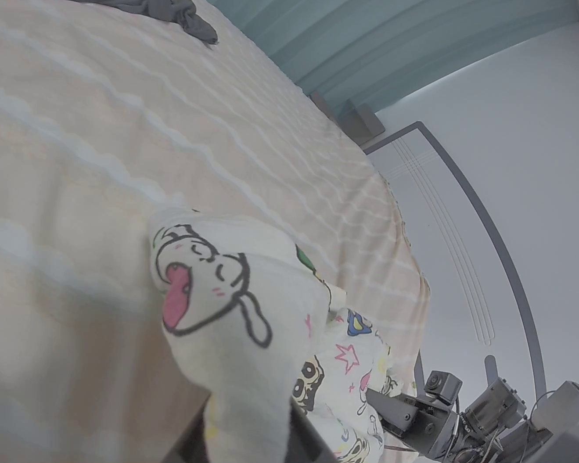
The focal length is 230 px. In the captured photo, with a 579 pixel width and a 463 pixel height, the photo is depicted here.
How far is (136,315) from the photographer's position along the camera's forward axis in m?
0.101

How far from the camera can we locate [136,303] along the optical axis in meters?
0.104

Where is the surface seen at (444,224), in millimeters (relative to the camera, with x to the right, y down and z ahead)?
(656, -41, 892)

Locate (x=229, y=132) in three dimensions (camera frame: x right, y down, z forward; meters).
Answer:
(-0.072, -0.127, 0.272)

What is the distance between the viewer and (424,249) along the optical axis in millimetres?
895

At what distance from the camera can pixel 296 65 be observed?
1.166 meters

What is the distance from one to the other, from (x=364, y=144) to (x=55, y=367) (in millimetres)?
1553

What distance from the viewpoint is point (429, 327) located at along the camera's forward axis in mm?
761

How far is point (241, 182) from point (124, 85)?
0.155 metres

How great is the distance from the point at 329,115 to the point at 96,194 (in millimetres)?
1420

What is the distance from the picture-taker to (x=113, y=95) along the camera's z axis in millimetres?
144

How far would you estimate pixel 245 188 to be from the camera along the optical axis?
246mm

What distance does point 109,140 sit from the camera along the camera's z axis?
0.128m

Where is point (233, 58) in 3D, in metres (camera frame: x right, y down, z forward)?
(-0.114, -0.415, 0.462)

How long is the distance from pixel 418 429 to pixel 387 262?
389 mm

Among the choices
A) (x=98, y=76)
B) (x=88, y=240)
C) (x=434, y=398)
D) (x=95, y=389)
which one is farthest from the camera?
(x=434, y=398)

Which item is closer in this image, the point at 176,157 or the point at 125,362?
the point at 125,362

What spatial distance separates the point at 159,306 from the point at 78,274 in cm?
4.9

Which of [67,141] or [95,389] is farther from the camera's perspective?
[67,141]

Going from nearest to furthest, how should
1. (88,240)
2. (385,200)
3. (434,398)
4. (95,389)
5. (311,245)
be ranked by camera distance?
(95,389) → (88,240) → (434,398) → (311,245) → (385,200)

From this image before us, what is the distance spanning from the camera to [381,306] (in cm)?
45.1

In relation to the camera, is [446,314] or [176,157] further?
[446,314]

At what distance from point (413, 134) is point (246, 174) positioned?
1284mm
